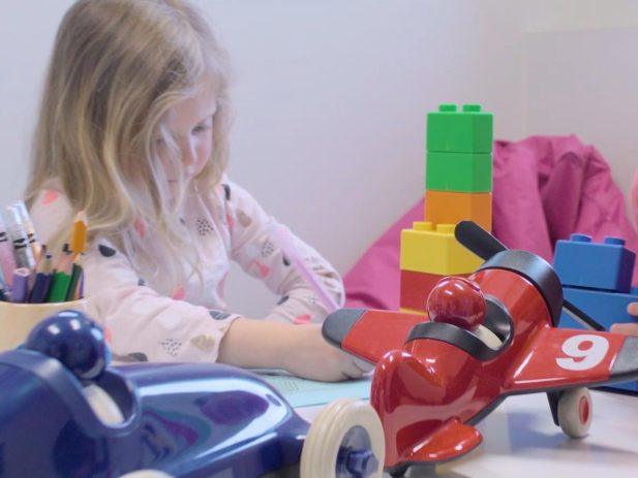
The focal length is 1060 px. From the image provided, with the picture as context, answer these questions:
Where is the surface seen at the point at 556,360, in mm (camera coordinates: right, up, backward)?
(146, -75, -643)

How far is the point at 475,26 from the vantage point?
2.22m

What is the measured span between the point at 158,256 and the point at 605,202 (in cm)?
120

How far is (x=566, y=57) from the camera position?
2234 millimetres

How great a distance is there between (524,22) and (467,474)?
1860 mm

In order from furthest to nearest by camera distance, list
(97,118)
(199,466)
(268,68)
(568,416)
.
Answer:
(268,68)
(97,118)
(568,416)
(199,466)

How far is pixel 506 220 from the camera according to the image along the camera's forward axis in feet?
6.51

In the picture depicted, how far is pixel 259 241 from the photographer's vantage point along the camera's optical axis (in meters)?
1.24

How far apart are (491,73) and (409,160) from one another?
0.28 metres

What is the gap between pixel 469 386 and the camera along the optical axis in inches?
24.1

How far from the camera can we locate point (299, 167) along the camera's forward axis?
1.97 meters

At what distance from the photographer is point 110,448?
0.42 m

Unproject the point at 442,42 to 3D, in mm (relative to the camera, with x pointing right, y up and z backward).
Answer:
(254, 406, -2174)

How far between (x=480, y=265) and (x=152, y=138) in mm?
409

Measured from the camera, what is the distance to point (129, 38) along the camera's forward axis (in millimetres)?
1047

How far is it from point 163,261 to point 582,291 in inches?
17.6

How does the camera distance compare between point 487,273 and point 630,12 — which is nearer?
point 487,273

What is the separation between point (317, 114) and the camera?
1980 millimetres

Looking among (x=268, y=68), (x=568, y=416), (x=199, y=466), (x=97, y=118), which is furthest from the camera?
(x=268, y=68)

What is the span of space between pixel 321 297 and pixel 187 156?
9.7 inches

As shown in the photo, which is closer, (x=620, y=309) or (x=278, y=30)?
(x=620, y=309)

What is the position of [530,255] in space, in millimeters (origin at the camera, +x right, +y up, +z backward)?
(140, -11, -694)

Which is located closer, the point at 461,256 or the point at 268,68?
the point at 461,256
